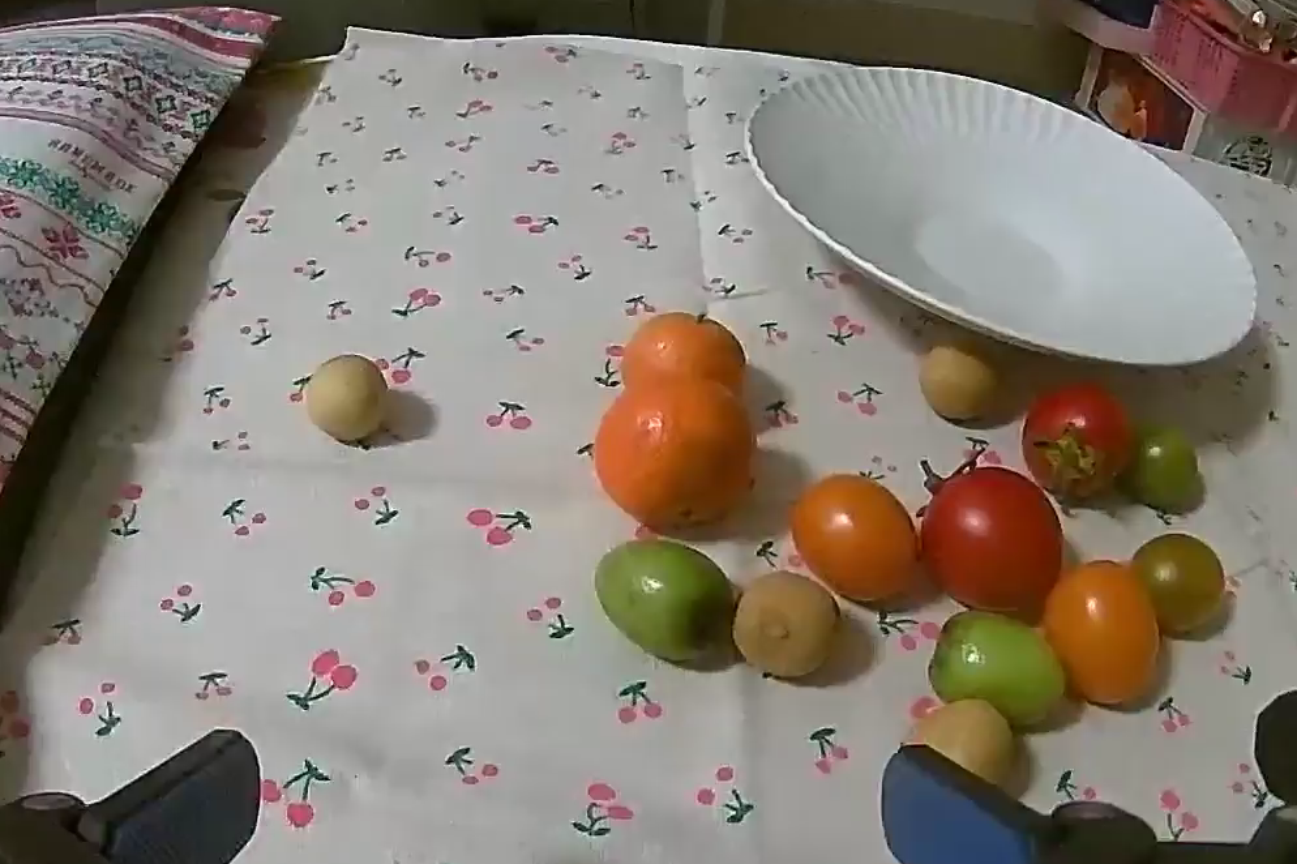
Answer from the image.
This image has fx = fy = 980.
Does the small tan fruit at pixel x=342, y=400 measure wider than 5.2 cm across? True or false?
False.
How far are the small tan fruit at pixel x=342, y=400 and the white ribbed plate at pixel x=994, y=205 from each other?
Approx. 29.1 cm.
